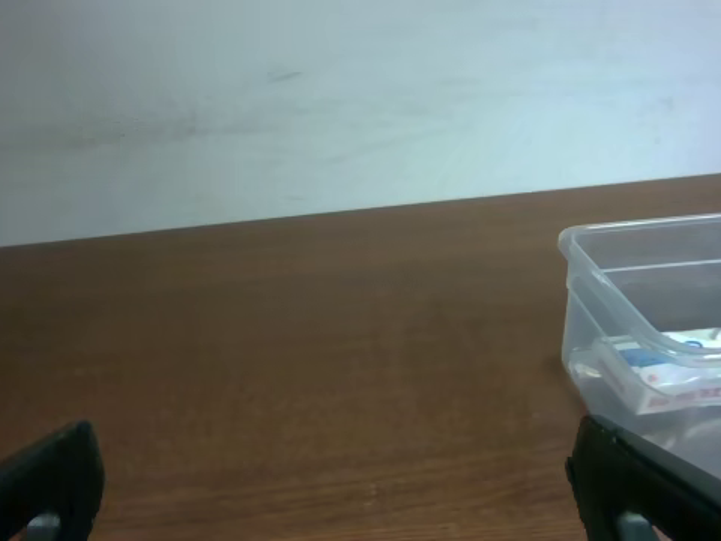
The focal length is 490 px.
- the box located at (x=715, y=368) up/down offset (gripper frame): Down by 2.5 inches
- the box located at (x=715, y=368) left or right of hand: Right
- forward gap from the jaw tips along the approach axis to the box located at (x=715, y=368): 4.2 inches
